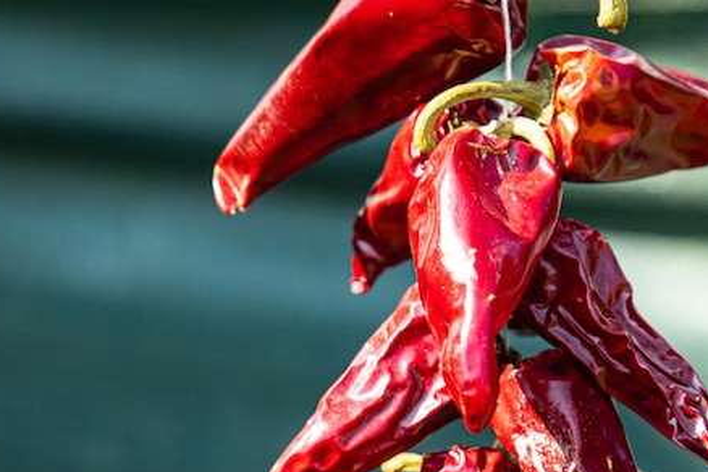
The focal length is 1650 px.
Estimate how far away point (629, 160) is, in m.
0.506
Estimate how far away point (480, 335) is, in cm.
43.0
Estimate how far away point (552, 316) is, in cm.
50.2
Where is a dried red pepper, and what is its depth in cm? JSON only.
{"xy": [479, 252], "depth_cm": 44.4}
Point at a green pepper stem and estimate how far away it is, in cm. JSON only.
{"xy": [476, 91], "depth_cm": 47.7}
